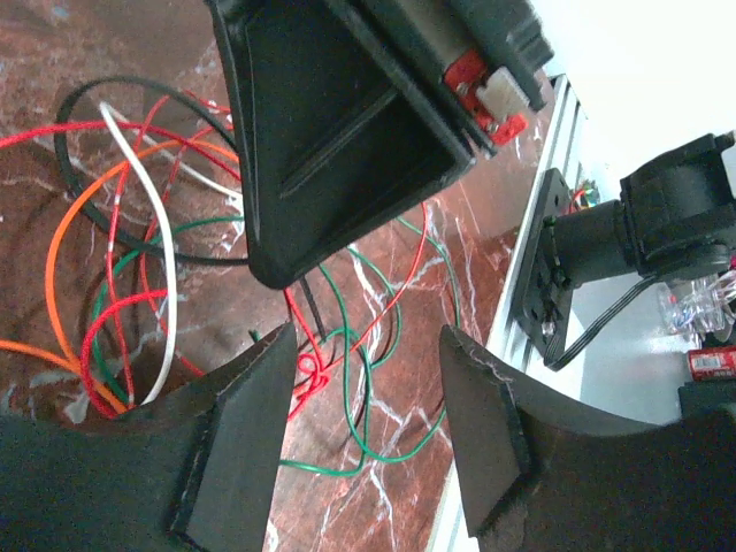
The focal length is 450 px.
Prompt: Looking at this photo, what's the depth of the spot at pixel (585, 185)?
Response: 48.0 centimetres

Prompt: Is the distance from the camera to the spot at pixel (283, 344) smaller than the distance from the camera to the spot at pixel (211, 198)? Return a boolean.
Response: true

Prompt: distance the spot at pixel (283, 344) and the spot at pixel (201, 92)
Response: 12.3 centimetres

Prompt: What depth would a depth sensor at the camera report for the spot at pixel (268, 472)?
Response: 11.3 centimetres

